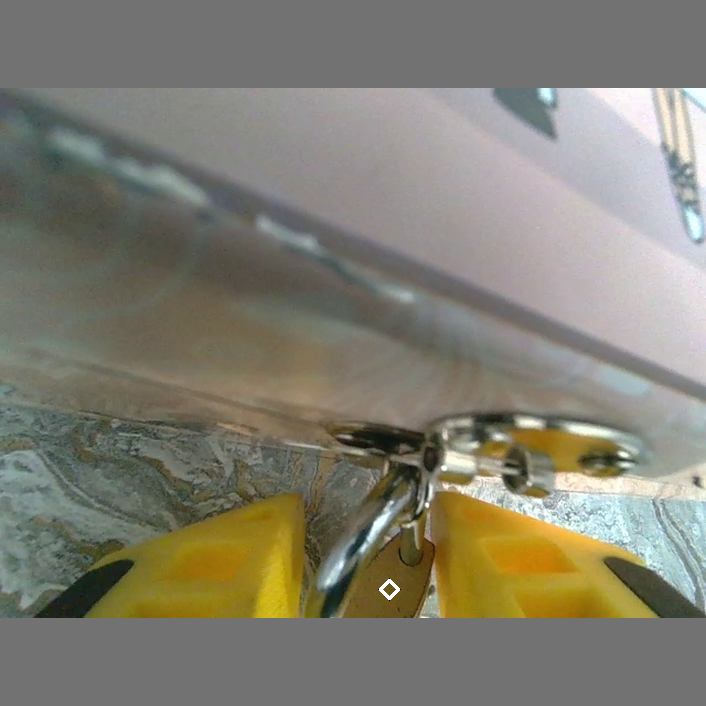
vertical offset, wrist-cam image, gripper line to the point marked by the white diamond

Down: 2 cm.

